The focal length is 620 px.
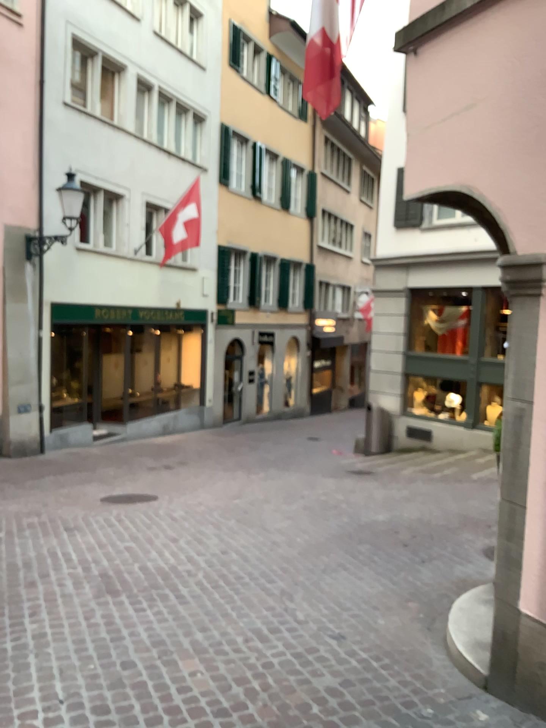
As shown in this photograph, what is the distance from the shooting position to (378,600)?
14.3 feet

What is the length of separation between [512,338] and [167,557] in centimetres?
329

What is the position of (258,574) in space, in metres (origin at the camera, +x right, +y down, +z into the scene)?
(-0.12, 1.63, 4.72)

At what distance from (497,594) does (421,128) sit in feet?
8.81

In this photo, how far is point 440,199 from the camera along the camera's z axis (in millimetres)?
3508

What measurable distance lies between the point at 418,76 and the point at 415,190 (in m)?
0.74

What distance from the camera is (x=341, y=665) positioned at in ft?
11.3

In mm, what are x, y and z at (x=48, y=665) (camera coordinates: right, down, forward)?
(-1211, 1628, 3303)

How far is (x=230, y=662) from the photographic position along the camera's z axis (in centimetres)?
340

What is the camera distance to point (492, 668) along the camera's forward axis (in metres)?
3.24

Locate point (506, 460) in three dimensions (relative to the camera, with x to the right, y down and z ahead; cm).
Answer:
(117, 50, 312)

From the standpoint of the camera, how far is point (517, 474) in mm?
3018

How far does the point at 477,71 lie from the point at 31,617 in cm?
410

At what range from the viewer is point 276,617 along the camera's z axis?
400cm

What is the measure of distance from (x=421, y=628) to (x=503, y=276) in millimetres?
2331

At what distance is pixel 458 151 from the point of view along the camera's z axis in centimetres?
342

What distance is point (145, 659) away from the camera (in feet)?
11.1
